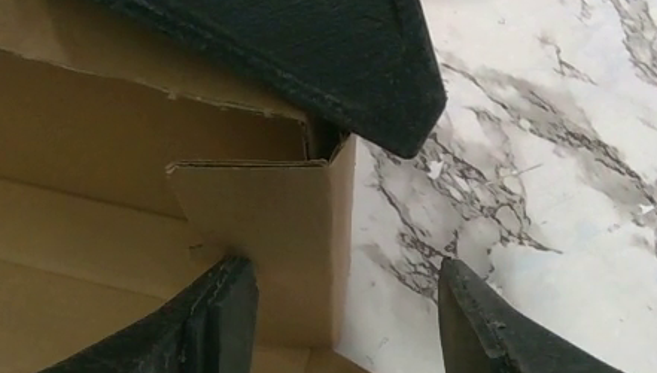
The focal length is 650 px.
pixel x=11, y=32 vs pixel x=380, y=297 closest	Pixel x=11, y=32.
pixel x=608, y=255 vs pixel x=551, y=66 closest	Pixel x=608, y=255.
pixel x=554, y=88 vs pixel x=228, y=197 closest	Pixel x=228, y=197.
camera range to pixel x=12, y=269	0.211 m.
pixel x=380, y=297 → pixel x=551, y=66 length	0.140 m.
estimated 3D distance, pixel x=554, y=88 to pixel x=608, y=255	0.083 m.
